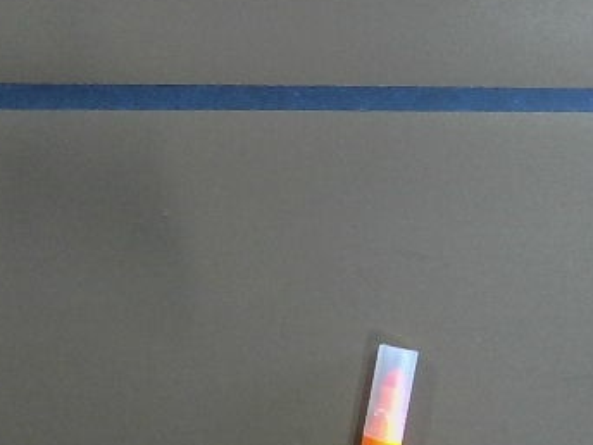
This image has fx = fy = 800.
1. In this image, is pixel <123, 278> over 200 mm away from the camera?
Yes.
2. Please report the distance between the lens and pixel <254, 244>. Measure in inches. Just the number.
12.4
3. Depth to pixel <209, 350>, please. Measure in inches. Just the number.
12.3
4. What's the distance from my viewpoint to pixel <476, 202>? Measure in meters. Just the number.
0.321
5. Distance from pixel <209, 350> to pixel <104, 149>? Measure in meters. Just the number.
0.088
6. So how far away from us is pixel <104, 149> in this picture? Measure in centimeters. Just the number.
31.7
